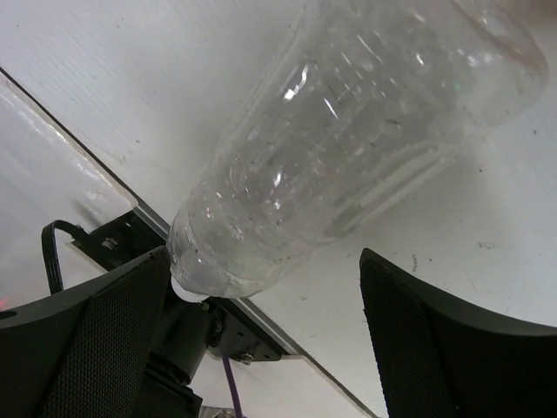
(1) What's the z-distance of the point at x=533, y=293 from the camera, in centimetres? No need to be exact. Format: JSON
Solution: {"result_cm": 18}
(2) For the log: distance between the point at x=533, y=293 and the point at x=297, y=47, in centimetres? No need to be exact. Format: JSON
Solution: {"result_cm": 18}
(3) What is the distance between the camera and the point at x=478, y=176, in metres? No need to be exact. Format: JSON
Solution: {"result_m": 0.15}
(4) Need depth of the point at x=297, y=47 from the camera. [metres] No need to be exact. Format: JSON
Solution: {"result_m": 0.13}
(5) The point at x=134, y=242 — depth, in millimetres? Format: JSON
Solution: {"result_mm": 276}
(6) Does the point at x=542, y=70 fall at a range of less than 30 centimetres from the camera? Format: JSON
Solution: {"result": true}
